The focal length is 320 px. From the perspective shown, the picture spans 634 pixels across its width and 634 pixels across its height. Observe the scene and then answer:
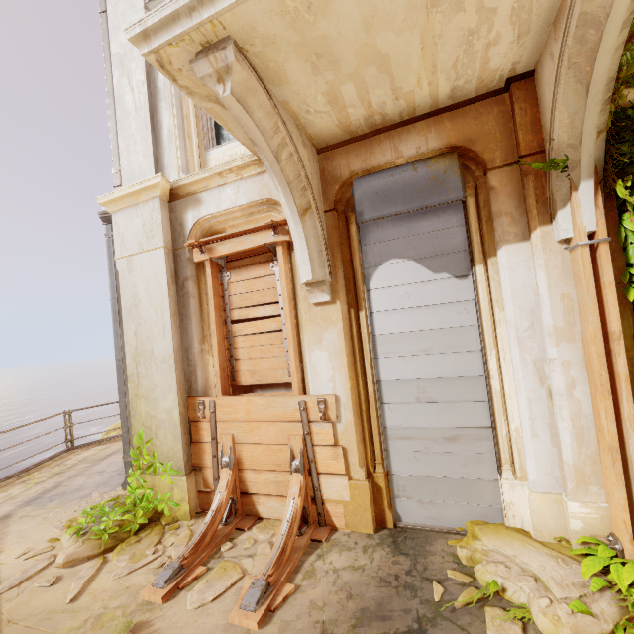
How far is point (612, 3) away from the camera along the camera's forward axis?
1947 mm

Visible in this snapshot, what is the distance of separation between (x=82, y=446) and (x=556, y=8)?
37.3ft

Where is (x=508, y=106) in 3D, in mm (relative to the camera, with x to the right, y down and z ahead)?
(1918, -2106, 3172)

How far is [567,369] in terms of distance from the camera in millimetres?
2902

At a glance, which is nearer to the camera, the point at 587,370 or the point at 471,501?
the point at 587,370

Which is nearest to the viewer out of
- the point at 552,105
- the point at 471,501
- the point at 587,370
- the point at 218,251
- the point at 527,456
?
the point at 552,105

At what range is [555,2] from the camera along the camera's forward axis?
7.64 feet

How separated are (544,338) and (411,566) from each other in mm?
2561

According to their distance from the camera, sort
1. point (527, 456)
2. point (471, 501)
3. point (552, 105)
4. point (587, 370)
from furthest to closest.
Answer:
1. point (471, 501)
2. point (527, 456)
3. point (587, 370)
4. point (552, 105)

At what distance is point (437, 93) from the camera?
3139 millimetres

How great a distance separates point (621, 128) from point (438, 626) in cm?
427

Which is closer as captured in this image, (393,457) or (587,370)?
(587,370)

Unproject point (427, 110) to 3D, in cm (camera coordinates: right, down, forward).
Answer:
(118, -220, 338)

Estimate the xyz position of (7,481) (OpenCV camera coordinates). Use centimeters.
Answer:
(-627, 334, 642)

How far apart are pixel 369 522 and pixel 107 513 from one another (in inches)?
141

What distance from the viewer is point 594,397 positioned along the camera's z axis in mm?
2766

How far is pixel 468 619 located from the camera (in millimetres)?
2488

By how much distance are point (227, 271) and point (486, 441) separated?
3914mm

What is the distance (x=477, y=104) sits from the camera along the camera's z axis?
327 cm

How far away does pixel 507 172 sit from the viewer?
3.18 meters

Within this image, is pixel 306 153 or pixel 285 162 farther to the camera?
pixel 306 153

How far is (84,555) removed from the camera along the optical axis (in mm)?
3709

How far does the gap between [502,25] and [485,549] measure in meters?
4.51
